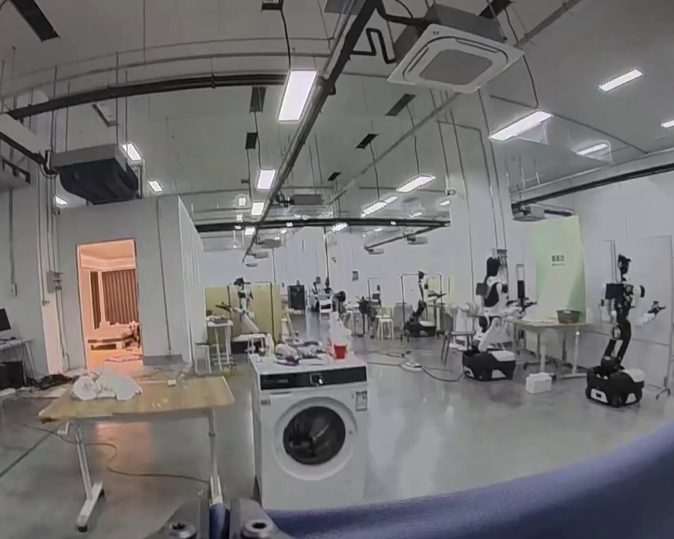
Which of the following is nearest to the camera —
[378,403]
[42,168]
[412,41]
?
[412,41]

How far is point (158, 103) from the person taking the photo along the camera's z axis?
6700 millimetres

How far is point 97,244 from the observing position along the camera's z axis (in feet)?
19.43

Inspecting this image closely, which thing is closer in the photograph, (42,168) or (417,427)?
(417,427)

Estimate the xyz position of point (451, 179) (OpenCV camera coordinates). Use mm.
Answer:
(2368, -1835, 7613)

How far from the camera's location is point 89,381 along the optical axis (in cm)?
169.1

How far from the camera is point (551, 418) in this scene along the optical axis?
10.736 feet

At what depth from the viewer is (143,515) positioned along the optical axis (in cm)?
163.0

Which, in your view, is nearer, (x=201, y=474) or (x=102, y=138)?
(x=201, y=474)

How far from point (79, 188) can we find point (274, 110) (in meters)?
4.50

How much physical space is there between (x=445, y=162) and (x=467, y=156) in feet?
1.77

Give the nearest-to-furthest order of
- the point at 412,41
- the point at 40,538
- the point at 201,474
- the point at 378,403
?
the point at 40,538 < the point at 201,474 < the point at 412,41 < the point at 378,403

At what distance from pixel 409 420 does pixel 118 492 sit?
2.65m

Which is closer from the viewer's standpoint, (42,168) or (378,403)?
(378,403)

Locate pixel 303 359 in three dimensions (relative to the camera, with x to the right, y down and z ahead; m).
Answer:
(-0.176, 0.492, 2.055)

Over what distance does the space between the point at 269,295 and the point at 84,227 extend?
3.86 m

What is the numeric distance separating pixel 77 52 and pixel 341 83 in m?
4.72

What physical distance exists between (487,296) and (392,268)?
12.778 ft

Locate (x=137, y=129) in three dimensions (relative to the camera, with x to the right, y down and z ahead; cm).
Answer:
(-412.3, -328.8, 735.1)

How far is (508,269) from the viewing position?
7.26 meters

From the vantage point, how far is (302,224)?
834.0cm

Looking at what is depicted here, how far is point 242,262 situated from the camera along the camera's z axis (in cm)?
815.0

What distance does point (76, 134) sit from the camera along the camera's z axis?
6.46 meters
